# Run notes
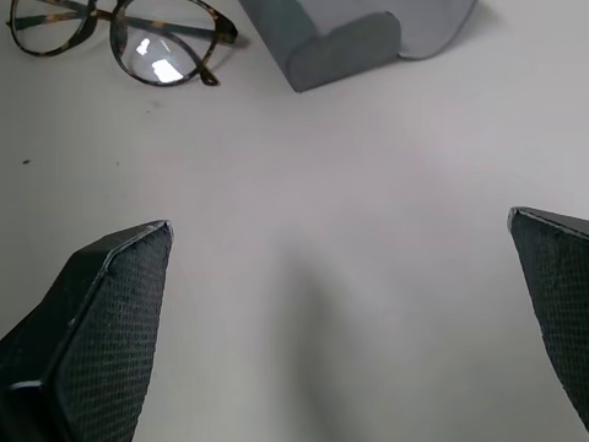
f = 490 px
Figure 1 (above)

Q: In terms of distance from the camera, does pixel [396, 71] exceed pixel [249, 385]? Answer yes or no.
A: yes
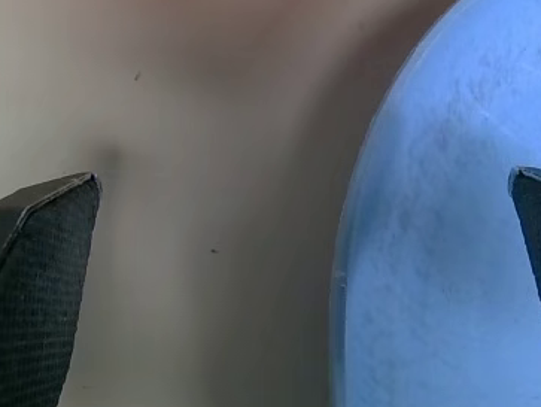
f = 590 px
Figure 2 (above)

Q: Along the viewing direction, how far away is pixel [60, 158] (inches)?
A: 4.6
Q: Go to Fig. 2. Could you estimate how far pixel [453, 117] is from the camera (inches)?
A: 5.1
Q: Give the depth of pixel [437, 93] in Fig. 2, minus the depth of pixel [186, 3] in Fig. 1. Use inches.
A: -5.6
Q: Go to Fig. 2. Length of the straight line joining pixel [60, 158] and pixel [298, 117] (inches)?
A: 2.1
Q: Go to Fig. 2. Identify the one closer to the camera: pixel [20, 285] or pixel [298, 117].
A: pixel [20, 285]
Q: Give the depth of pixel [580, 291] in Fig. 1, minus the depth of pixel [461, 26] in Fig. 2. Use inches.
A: -2.0
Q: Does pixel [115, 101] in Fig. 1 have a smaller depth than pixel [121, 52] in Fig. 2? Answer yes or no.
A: no
